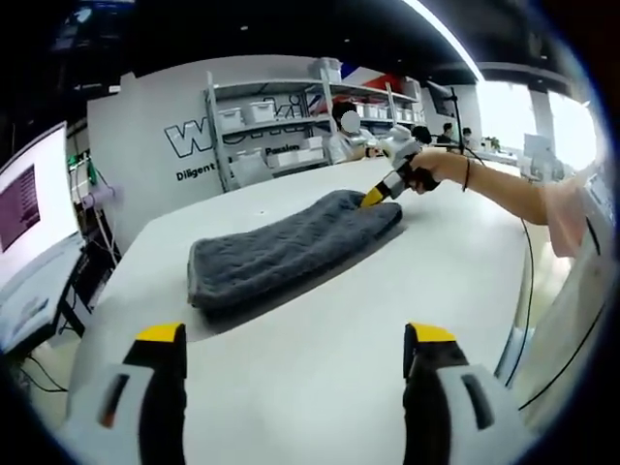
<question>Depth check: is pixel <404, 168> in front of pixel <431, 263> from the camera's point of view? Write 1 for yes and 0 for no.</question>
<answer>0</answer>
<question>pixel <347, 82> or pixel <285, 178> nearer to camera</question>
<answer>pixel <285, 178></answer>
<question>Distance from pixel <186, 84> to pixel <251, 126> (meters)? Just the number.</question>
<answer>1.40</answer>
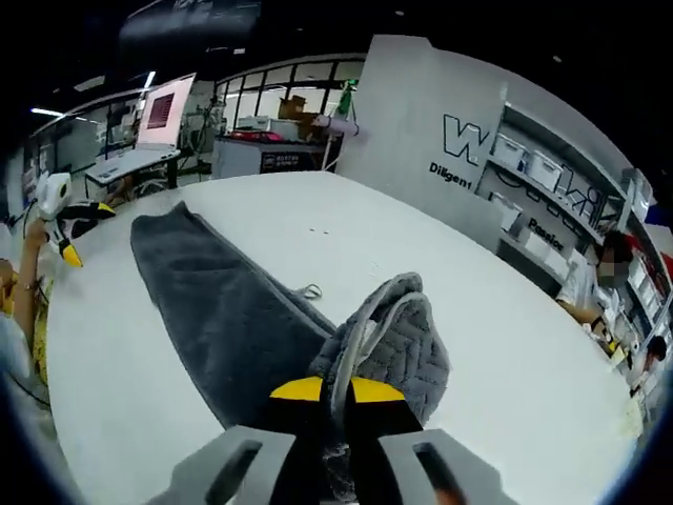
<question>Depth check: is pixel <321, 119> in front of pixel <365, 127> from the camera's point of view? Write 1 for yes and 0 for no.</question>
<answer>1</answer>
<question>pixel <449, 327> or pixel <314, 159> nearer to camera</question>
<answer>pixel <449, 327></answer>
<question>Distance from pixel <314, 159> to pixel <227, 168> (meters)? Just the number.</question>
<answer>1.07</answer>
